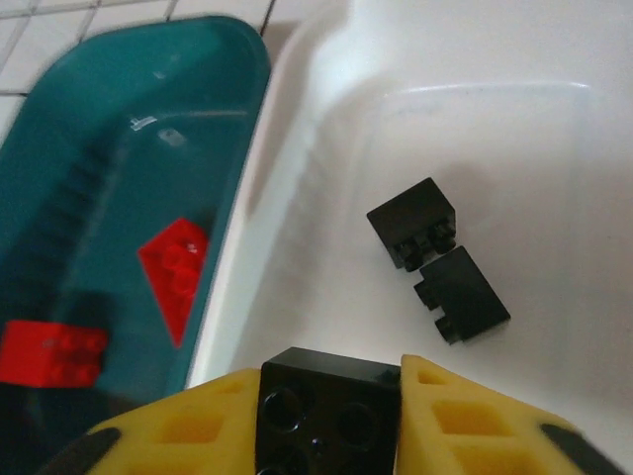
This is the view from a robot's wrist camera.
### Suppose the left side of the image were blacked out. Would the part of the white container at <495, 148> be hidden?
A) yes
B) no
B)

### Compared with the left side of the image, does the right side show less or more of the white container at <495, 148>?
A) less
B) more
B)

